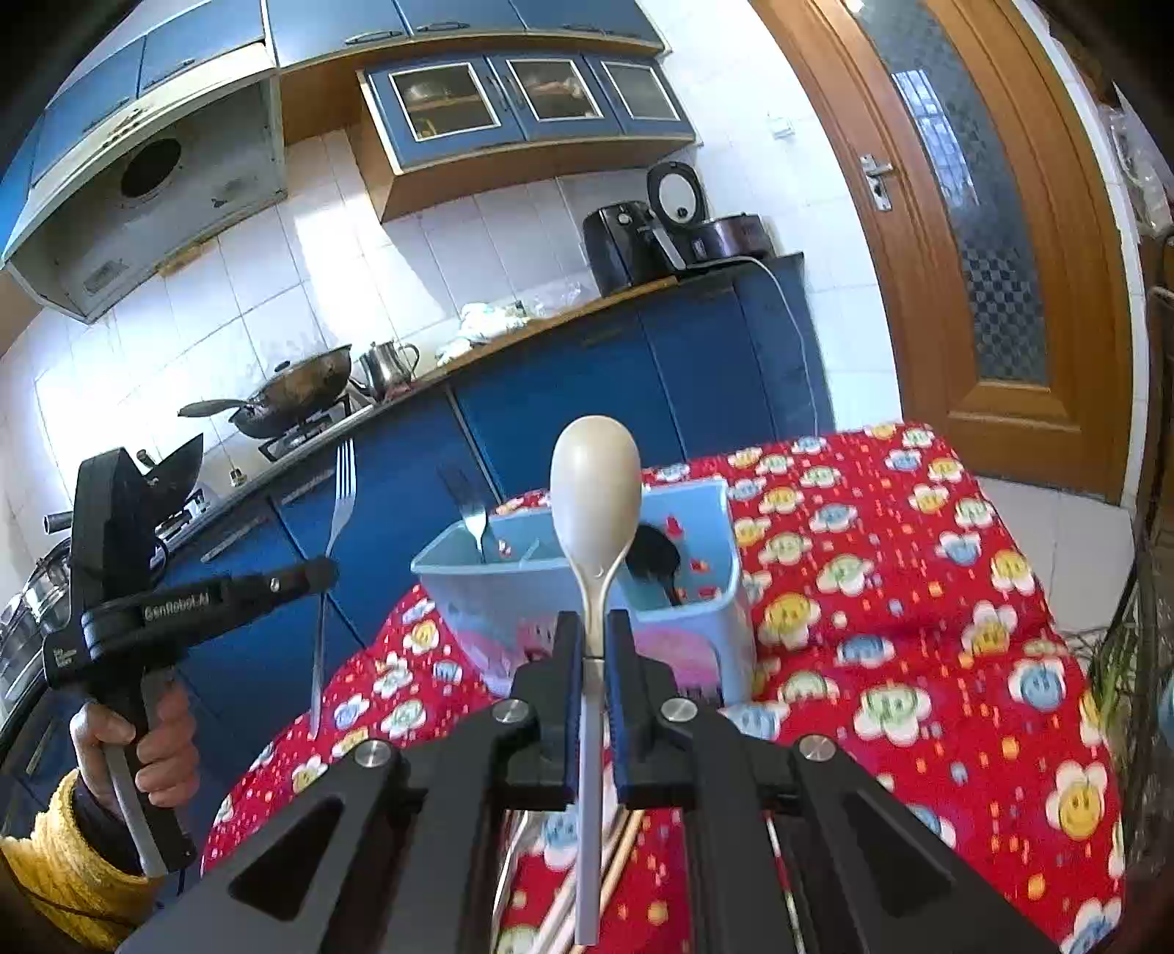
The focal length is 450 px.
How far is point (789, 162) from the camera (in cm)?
102.7
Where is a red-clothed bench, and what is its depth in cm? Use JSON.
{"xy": [916, 624], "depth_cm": 21.0}
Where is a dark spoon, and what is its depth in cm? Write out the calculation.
Position in the image: (652, 557)
Edges: (645, 582), (674, 543)
Size in pixels = √((674 - 645)² + (582 - 543)²) = 49 px
Actual size ≈ 2.7 cm
Depth = focal length · actual size / size in pixels = 450 · 2.7 / 49 = 24.8 cm
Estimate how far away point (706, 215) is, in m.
1.402
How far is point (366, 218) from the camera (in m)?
1.006
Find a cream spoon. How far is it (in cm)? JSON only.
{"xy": [594, 492], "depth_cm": 12.8}
